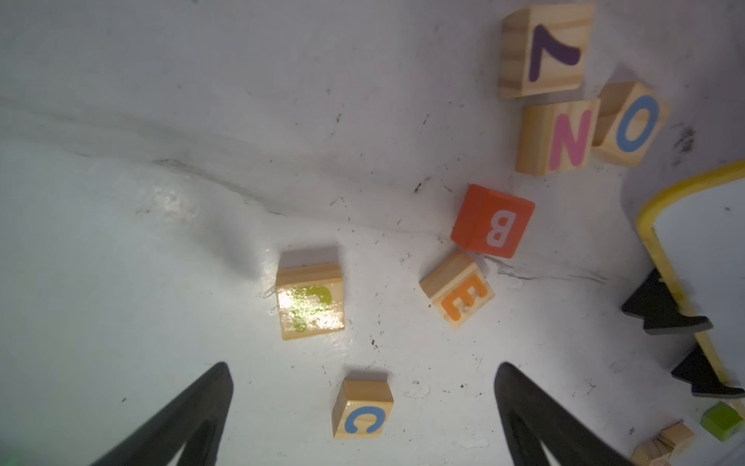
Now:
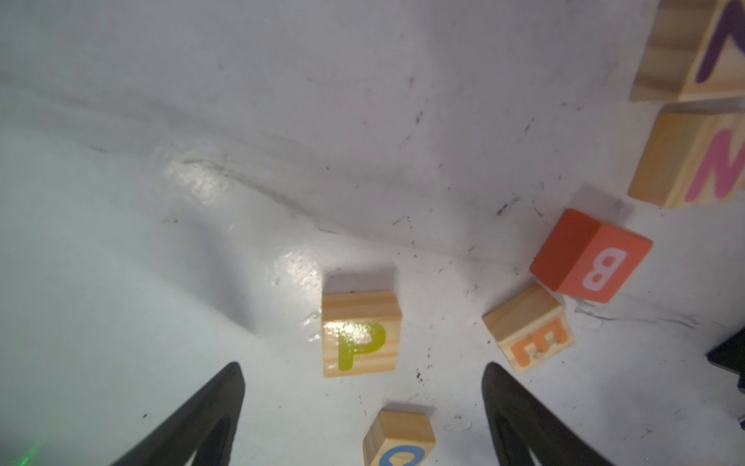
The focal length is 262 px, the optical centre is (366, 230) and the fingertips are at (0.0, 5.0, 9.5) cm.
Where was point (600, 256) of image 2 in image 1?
[494, 218]
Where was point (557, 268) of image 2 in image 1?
[467, 231]
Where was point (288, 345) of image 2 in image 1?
[252, 319]
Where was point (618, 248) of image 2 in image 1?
[508, 210]
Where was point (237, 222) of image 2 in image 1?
[200, 209]
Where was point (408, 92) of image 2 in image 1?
[327, 98]
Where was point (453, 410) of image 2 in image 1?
[410, 375]
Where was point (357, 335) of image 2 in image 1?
[307, 300]
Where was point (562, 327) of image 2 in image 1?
[480, 281]
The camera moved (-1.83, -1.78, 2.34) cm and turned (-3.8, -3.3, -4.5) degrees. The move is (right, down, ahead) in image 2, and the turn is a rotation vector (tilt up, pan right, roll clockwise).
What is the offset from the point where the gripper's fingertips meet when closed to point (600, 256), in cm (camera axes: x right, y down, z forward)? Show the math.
Same point in image 1: (494, 218)
Lens distortion: small
Corrected for the turn = (494, 218) rotated by (3.8, 3.3, 4.5) degrees = (515, 211)
Shift in x = 515 - 600 = -85 px
Pixels from centre = 515 - 366 = 149 px
Depth = (focal length * move right - pixels from centre * move ahead) / shift = (262 * (-1.83) - 149 * 2.34) / (-85) = (-479.46 - 348.66) / (-85) = -828.12 / (-85) = 9.7 cm
Right of the camera = (x - centre x) * depth / focal length = (600 - 366) * 9.7 / 262 = 8.7 cm
Down from the camera = (y - centre y) * depth / focal length = (256 - 230) * 9.7 / 262 = 1.0 cm
From the fingertips = (right, down, depth) - fingertips = (8.7, 1.0, 9.7) - (0.0, 5.0, 9.5) = (8.7, -4.0, 0.2) cm
Between the fingers? no
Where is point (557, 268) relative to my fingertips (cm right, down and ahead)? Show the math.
Same point in image 1: (467, 231)
Lens distortion: small
Corrected for the turn = (467, 231) rotated by (3.8, 3.3, 4.5) degrees = (485, 222)
Shift in x = 485 - 557 = -72 px
Pixels from centre = 485 - 366 = 119 px
Depth = (focal length * move right - pixels from centre * move ahead) / shift = (262 * (-1.83) - 119 * 2.34) / (-72) = (-479.46 - 278.46) / (-72) = -757.92 / (-72) = 10.5 cm
Right of the camera = (x - centre x) * depth / focal length = (557 - 366) * 10.5 / 262 = 7.7 cm
Down from the camera = (y - centre y) * depth / focal length = (268 - 230) * 10.5 / 262 = 1.5 cm
From the fingertips = (right, down, depth) - fingertips = (7.7, 1.5, 10.5) - (0.0, 5.0, 9.5) = (7.7, -3.5, 1.0) cm
Between the fingers? no
